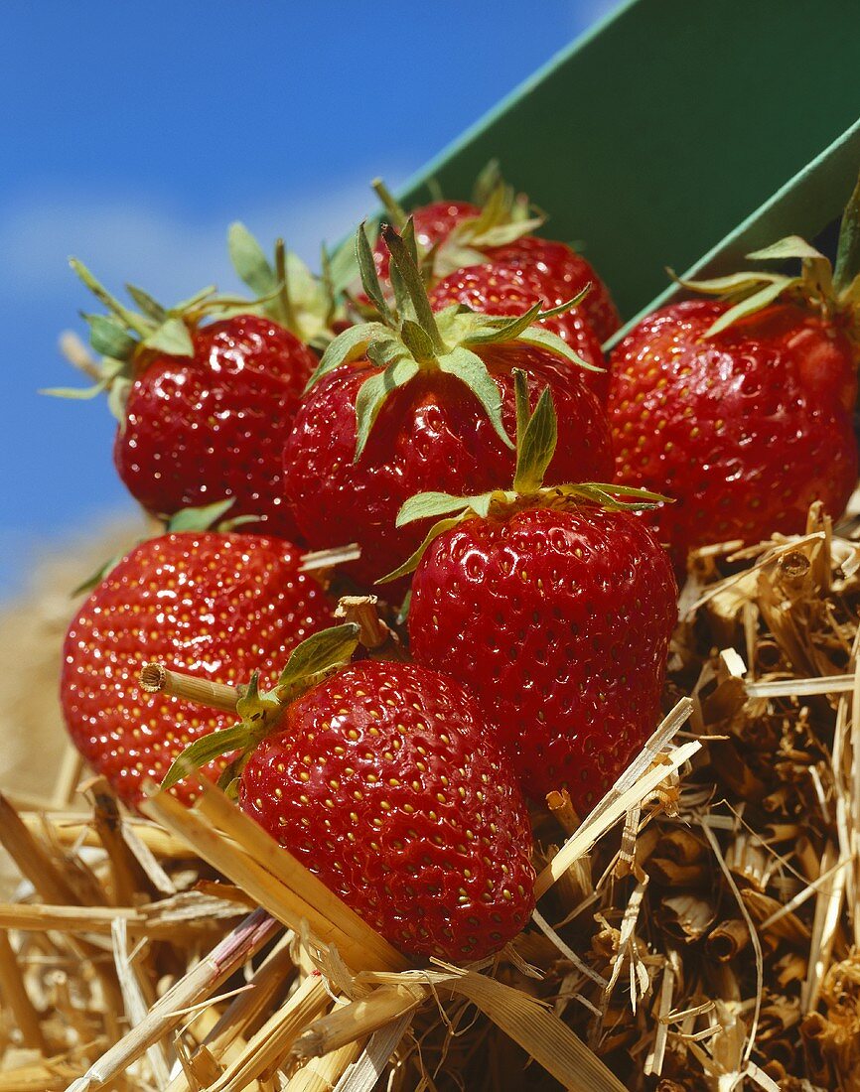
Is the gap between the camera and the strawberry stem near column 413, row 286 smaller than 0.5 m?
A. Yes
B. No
A
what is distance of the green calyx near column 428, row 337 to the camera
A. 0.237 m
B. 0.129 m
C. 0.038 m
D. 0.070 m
A
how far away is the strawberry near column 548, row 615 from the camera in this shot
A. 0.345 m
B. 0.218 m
B
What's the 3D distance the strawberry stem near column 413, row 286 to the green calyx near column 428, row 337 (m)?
0.008 m
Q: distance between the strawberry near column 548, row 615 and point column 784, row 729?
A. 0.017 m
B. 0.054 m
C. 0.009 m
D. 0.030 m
B
